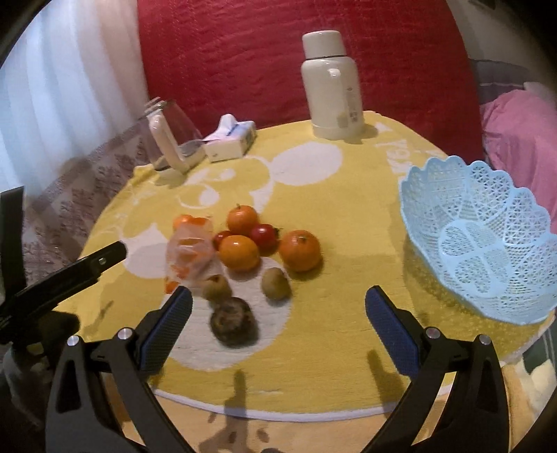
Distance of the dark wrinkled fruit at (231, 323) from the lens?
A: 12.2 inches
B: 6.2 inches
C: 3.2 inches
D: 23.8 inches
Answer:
B: 6.2 inches
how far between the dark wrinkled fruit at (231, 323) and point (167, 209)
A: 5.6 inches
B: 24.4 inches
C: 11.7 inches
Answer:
C: 11.7 inches
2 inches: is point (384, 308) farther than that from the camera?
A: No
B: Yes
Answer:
B: Yes
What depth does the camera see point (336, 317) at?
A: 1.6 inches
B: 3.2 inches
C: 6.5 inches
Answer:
C: 6.5 inches
